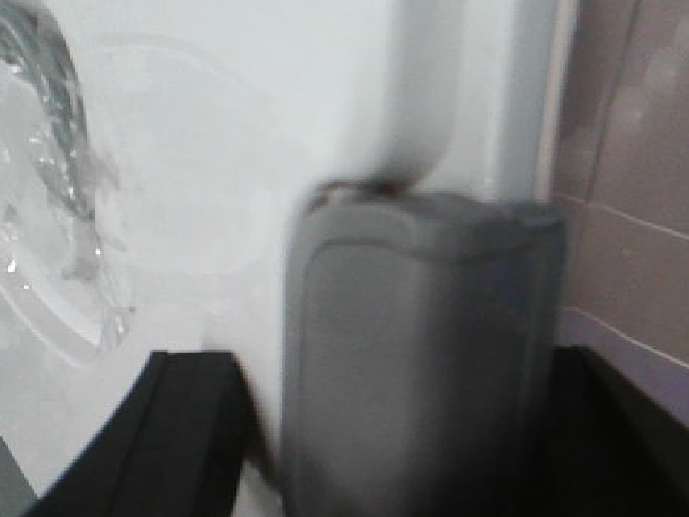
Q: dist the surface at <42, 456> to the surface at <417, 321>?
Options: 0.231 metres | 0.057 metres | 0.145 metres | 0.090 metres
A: 0.231 metres
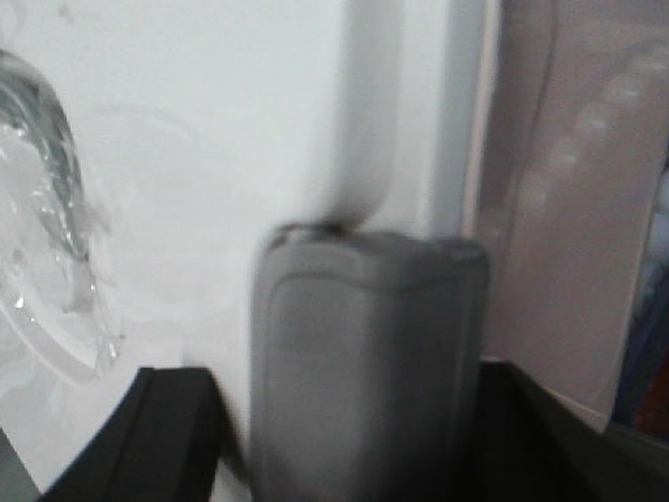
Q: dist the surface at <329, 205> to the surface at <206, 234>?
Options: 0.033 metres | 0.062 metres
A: 0.033 metres
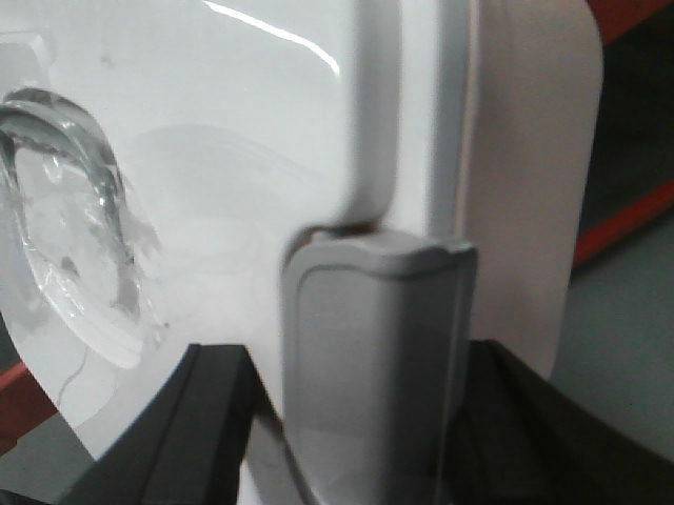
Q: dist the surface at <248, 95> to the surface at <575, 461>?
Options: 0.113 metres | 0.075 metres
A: 0.075 metres
